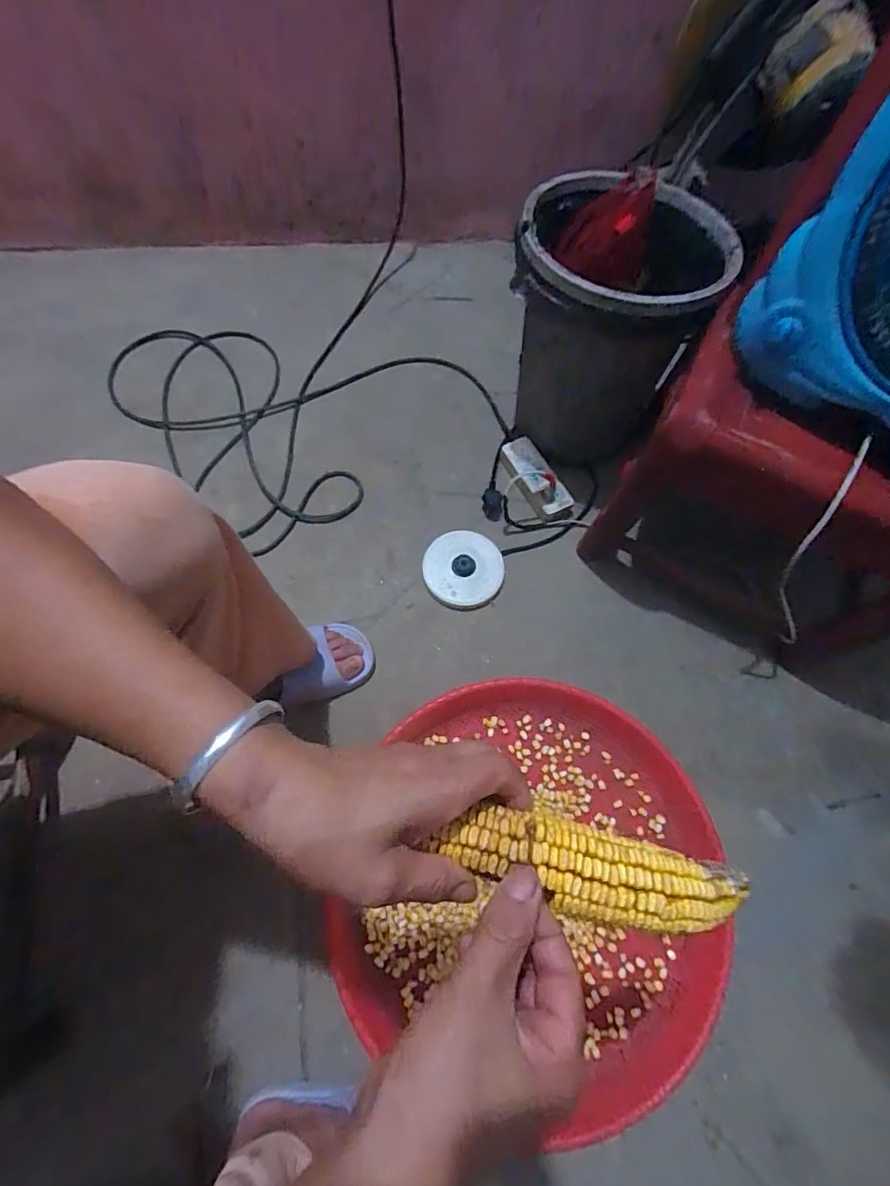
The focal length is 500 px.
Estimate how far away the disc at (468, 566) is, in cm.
78.2
